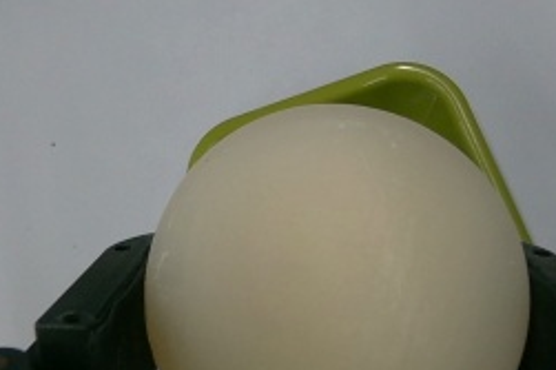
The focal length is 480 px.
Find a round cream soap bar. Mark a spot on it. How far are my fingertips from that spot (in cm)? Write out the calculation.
Where the fingertips would meet: at (314, 256), depth ~ 11.2 cm
Round cream soap bar: at (337, 273), depth ~ 7.0 cm
Forward = object depth - fingertip depth = 7.0 - 11.2 = -4.2 cm
Right of the fingertips ~ 0.0 cm
Down from the fingertips ~ 0.0 cm
Distance = sqrt(forward**2 + right**2 + down**2) = sqrt((-4.2)**2 + 0.0**2 + 0.0**2) = 4.2 cm
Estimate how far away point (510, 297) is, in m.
0.077
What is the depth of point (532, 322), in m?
0.081
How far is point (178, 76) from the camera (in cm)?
20.5
